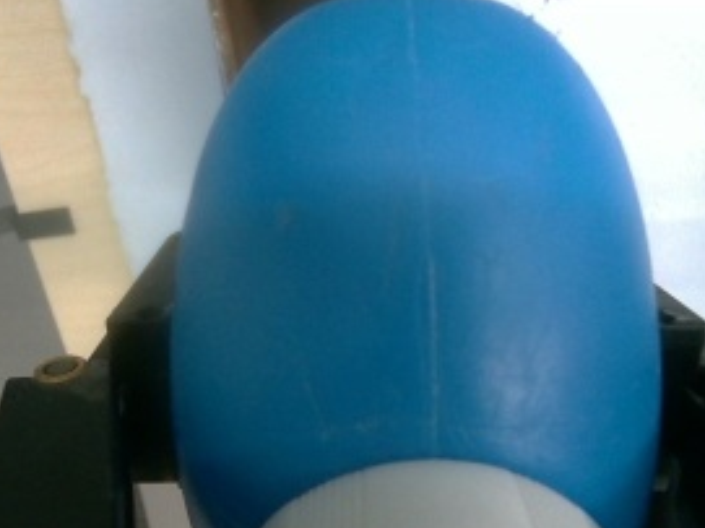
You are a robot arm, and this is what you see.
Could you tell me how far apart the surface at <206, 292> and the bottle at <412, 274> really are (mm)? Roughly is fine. About 26 mm
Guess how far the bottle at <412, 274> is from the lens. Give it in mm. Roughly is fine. About 64 mm
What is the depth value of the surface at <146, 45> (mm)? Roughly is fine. About 352 mm
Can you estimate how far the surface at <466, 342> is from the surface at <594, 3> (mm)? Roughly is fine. About 365 mm
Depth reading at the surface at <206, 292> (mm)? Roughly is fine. About 70 mm
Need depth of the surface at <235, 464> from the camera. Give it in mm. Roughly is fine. About 66 mm
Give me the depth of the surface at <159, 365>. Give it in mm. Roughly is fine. About 76 mm
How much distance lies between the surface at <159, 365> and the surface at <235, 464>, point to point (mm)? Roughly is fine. About 19 mm
